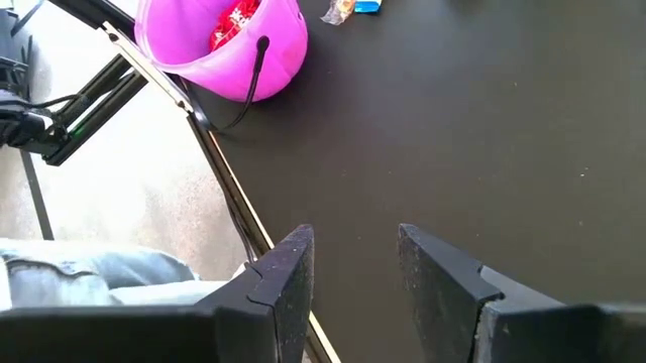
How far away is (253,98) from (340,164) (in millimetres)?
138

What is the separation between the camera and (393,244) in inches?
14.13

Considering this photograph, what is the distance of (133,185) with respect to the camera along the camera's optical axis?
5.315 feet

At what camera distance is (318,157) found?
0.41 metres

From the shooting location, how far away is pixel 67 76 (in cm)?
199.4

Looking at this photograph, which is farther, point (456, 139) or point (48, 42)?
point (48, 42)

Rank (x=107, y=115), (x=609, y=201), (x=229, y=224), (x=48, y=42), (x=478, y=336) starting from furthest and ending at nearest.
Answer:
(x=48, y=42), (x=229, y=224), (x=107, y=115), (x=609, y=201), (x=478, y=336)

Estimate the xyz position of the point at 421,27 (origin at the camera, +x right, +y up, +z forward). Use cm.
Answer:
(11.1, 18.7, 39.3)

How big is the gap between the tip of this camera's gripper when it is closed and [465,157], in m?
0.28

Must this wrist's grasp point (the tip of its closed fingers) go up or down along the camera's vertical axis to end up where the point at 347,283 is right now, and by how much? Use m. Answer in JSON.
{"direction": "down", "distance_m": 0.096}

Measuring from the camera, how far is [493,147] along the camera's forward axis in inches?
13.46

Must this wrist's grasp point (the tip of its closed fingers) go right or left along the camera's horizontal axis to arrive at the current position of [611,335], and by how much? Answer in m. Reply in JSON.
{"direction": "right", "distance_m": 0.020}

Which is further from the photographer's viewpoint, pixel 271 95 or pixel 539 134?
pixel 271 95

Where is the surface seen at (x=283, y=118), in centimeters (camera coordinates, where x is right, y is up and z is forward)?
(-6.2, 8.5, 43.6)

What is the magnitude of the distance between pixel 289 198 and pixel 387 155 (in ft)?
0.43

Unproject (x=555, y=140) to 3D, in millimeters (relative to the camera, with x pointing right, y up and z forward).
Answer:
(226, 42, 324)

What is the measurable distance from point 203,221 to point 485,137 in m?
1.32

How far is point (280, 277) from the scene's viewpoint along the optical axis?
6.7 centimetres

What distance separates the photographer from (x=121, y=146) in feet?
5.57

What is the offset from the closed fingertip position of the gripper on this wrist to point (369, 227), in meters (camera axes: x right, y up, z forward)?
(0.035, -0.033, 0.262)

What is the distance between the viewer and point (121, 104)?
52.9 cm

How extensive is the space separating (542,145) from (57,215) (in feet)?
7.42

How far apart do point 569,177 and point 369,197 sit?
19.8 cm

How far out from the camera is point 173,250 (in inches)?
57.70

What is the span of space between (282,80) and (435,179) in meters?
0.22

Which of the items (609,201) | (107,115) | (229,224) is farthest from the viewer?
(229,224)

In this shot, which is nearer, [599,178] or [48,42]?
[599,178]
